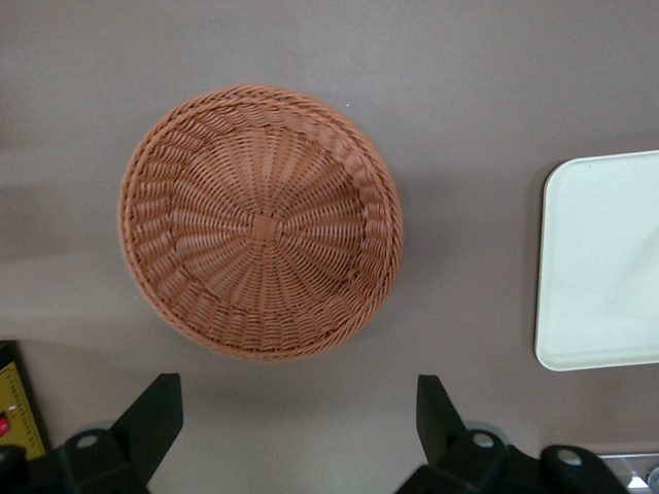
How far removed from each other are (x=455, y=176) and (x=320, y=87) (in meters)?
0.174

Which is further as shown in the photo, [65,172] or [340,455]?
[340,455]

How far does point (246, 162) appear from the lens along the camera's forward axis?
42.6 cm

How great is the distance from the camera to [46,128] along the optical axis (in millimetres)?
432

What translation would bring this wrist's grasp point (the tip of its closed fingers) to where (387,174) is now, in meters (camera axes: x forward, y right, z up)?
(0.219, 0.065, 0.127)

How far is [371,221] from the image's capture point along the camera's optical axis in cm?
42.8

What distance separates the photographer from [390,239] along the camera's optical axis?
40.4cm

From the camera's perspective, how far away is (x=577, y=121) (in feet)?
1.378

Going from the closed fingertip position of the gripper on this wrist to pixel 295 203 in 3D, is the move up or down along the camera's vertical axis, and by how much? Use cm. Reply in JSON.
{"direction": "up", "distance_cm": 10.6}

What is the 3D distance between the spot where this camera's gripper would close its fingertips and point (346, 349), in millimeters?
356

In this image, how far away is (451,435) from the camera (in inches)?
4.40

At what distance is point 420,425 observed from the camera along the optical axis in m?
0.140

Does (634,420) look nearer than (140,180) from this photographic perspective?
No

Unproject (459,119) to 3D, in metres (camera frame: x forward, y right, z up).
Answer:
(0.422, 0.135, 0.141)

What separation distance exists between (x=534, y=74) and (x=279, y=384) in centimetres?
47.0

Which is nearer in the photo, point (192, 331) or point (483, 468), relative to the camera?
point (483, 468)

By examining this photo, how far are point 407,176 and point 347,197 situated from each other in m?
0.071

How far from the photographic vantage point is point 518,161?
0.434m

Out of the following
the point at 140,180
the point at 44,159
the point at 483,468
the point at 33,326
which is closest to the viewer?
the point at 483,468

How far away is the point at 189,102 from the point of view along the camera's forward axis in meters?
0.367

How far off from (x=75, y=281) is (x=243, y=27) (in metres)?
0.358

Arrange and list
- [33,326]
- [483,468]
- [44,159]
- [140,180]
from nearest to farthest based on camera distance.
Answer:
[483,468]
[140,180]
[44,159]
[33,326]

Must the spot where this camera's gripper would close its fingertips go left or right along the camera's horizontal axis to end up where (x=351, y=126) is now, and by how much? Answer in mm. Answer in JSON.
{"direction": "right", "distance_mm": 30}

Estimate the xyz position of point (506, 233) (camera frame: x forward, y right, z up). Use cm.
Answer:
(45.9, 20.0, 2.2)

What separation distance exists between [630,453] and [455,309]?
34.4cm

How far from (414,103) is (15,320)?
0.554m

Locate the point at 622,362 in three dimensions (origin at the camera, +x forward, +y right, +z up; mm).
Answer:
(505, 369, -141)
